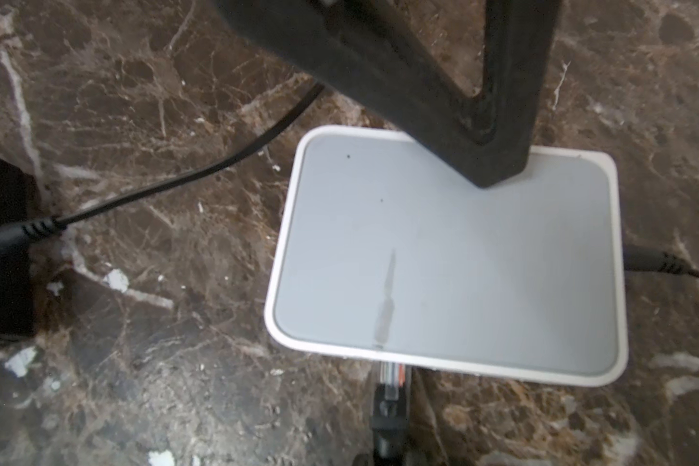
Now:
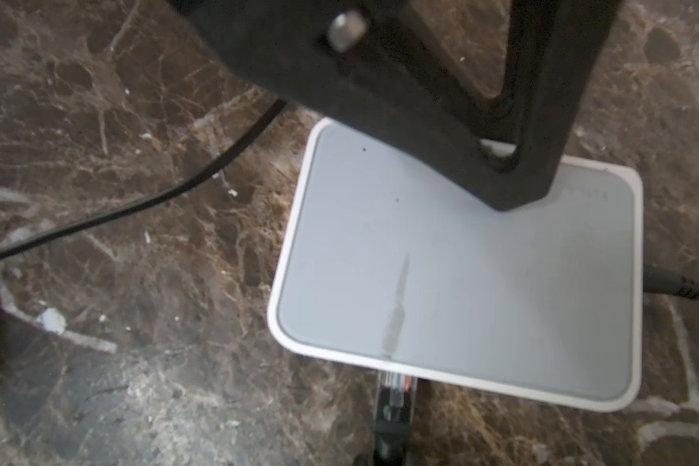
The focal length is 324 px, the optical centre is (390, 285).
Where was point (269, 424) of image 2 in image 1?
[310, 373]
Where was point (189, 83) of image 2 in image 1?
[237, 75]
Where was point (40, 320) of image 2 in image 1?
[106, 279]
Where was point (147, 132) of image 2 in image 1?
[200, 117]
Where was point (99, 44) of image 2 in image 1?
[160, 43]
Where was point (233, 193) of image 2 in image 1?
[277, 168]
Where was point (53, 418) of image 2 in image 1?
[116, 366]
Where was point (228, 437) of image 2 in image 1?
[272, 384]
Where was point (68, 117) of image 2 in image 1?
[132, 105]
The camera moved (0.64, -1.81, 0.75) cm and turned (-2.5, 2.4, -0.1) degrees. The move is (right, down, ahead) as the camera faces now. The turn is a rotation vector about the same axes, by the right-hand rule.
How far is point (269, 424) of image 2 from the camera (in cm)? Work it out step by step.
Match in image 1: (310, 373)
Lens distortion: small, but non-square pixels can throw off triangulation
Depth by eye ≈ 10.3 cm
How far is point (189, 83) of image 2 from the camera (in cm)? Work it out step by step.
Match in image 1: (237, 75)
Lens distortion: small, but non-square pixels can throw off triangulation
Depth by eye ≈ 12.6 cm
